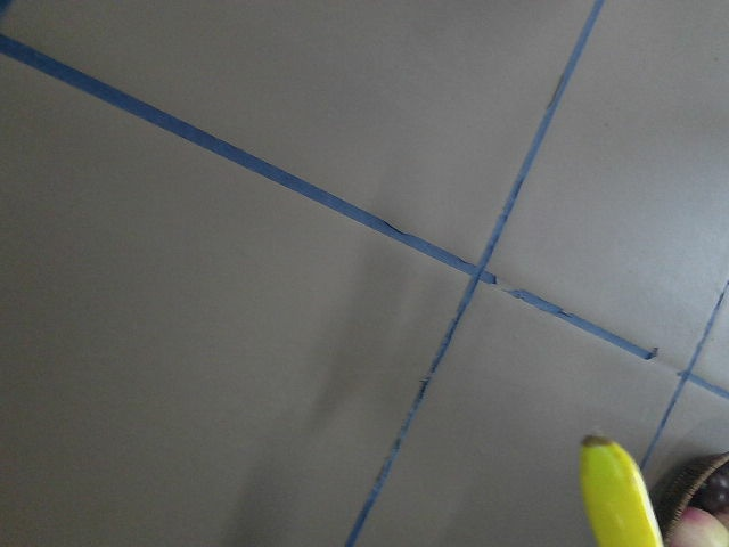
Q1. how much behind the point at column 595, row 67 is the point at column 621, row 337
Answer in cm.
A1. 10.9

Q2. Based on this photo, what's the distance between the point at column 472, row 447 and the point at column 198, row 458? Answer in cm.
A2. 27.2

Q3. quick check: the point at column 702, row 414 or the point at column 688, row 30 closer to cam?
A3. point at column 688, row 30

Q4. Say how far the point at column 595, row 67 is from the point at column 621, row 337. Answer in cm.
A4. 29.7

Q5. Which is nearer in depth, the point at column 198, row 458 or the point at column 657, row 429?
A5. point at column 198, row 458

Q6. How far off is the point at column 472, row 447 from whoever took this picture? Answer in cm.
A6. 53.7

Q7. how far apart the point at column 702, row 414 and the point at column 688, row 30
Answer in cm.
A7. 49.6

